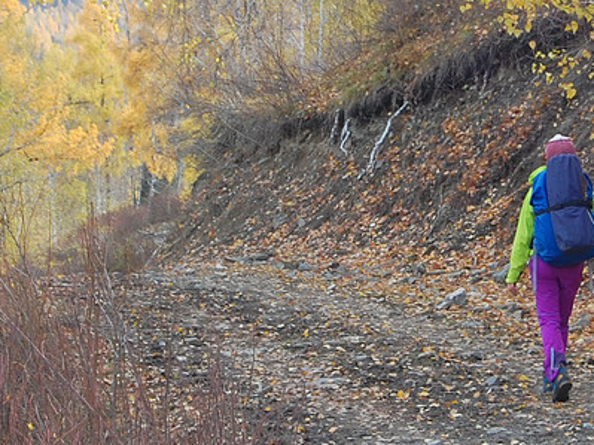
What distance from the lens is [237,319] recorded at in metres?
12.1

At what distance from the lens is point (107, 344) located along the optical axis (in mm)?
6243

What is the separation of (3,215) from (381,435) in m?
2.87

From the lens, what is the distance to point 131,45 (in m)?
43.0

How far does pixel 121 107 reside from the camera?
1904 inches

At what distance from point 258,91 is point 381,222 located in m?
7.25

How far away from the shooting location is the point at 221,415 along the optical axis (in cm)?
511

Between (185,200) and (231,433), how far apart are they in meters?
23.2

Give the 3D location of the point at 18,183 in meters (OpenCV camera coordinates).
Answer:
(-1.65, -0.24, 6.61)

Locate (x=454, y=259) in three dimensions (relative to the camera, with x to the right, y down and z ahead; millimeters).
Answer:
(2139, 498, 14674)

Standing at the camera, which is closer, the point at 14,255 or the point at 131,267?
the point at 14,255

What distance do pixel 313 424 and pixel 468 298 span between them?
514cm

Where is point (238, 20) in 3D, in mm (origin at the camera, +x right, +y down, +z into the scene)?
(-1259, -4408, 23498)

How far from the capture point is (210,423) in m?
5.03

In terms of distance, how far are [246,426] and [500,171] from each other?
10915mm

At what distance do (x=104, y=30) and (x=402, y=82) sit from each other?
1028 inches

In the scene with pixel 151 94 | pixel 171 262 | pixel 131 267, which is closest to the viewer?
pixel 131 267

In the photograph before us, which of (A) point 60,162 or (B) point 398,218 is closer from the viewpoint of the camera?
(B) point 398,218

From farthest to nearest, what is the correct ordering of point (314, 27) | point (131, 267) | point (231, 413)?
point (314, 27)
point (131, 267)
point (231, 413)

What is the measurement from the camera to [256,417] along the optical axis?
296 inches

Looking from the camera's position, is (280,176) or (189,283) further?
(280,176)

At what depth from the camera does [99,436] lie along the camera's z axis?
182 inches

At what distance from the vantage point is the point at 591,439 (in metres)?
6.85
